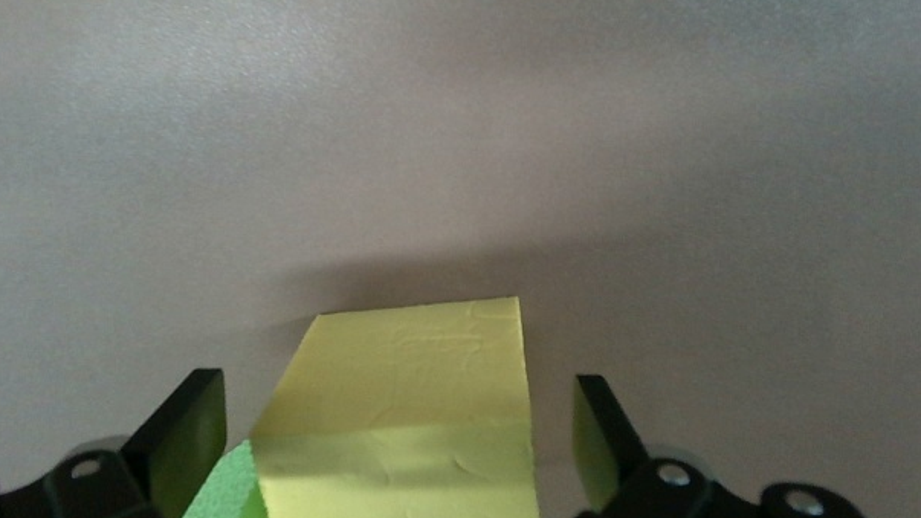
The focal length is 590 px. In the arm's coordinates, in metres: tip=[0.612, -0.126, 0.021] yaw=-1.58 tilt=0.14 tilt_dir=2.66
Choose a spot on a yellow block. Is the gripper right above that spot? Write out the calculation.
Yellow block: at (393, 430)
Going straight down, the gripper lands at: (399, 404)
Error right in the picture ≈ 0.003 m
Error up in the picture ≈ 0.015 m, after correcting for the viewing angle (in raw pixels, the point is below the landing spot)
Picture right, in the arm's axes = (cos(yaw), sin(yaw)) = (cos(-1.58), sin(-1.58)) = (-0.009, -1.000)
Picture up, in the arm's axes = (-sin(yaw), cos(yaw)) = (1.000, -0.009)
Move = error right * picture right + error up * picture up = 0.003 * (-0.009, -1.000) + 0.015 * (1.000, -0.009) = (0.015, -0.003) m
Goal = tip + move = (0.612, -0.126) + (0.015, -0.003) = (0.627, -0.129) m
Distance to move = sqrt(0.015^2 + (-0.003)^2) = 0.015 m
Lined up (within 0.02 m)? 0.015 < 0.02, so yes
